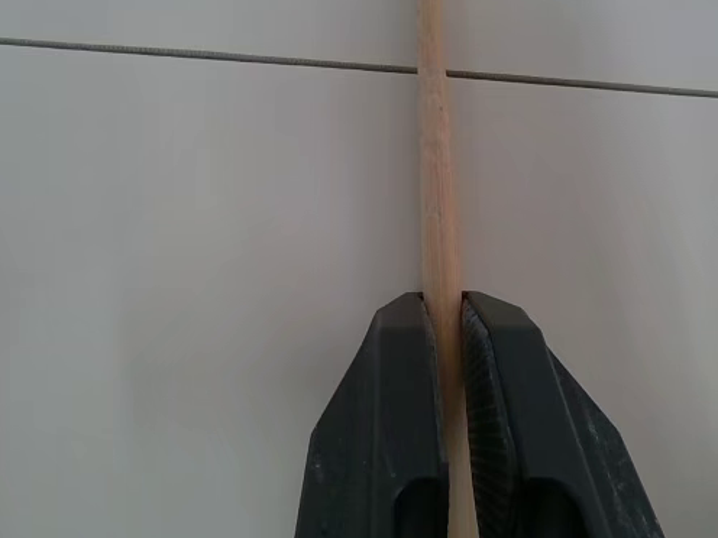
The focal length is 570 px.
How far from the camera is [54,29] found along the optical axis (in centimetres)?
11.8

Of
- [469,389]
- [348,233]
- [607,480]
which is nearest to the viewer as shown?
[607,480]

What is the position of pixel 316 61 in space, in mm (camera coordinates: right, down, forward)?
(-9, -42, 117)

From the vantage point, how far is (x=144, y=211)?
109mm

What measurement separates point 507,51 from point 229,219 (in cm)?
6.7

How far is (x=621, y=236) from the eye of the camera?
0.112m

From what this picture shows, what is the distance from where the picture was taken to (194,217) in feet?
0.356

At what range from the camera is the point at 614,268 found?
0.110 metres

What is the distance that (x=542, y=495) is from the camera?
59mm

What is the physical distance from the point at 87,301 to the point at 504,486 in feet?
0.258

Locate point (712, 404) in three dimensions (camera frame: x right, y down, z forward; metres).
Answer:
(0.068, 0.026, 0.107)

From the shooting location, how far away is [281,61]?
11.7 centimetres

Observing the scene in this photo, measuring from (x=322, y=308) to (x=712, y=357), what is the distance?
77mm

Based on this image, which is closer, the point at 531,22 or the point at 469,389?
the point at 469,389

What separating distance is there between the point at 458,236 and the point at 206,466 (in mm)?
60

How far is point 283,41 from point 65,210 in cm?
5.3

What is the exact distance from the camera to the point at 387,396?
0.222 ft

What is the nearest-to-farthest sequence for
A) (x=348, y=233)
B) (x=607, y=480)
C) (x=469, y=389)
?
(x=607, y=480) < (x=469, y=389) < (x=348, y=233)

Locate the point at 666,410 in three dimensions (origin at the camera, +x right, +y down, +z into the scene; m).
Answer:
(0.059, 0.027, 0.106)

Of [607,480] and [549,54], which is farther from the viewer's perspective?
[549,54]

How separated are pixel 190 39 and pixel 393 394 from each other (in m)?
0.088

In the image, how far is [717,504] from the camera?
0.337ft

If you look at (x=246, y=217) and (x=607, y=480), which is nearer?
(x=607, y=480)
